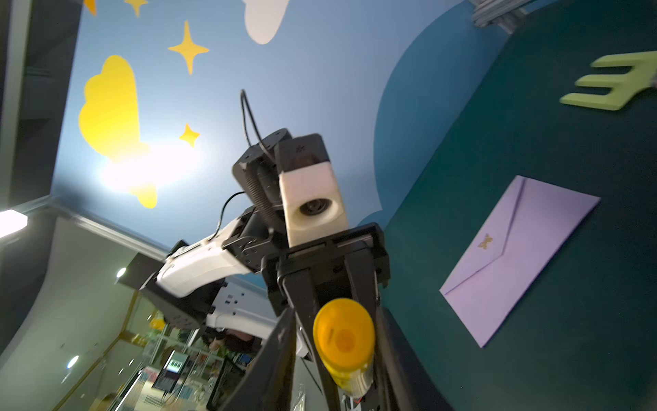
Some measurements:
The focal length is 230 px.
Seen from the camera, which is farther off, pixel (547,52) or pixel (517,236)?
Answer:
Pixel (547,52).
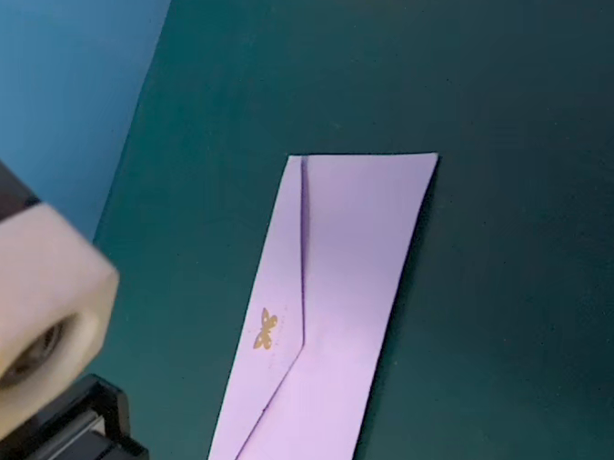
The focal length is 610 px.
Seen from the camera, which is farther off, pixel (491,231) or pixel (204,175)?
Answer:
Pixel (204,175).
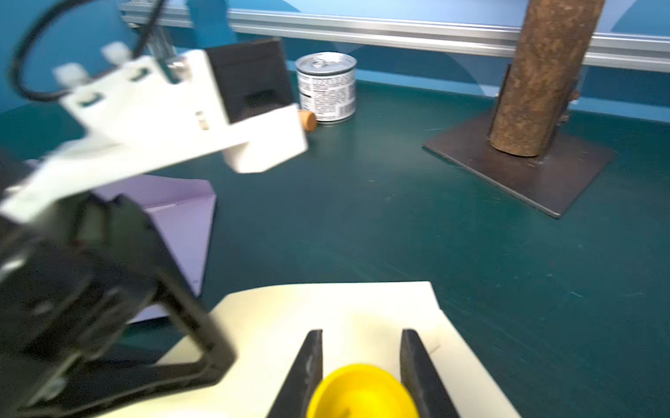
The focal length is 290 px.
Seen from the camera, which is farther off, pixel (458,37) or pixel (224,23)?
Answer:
Pixel (458,37).
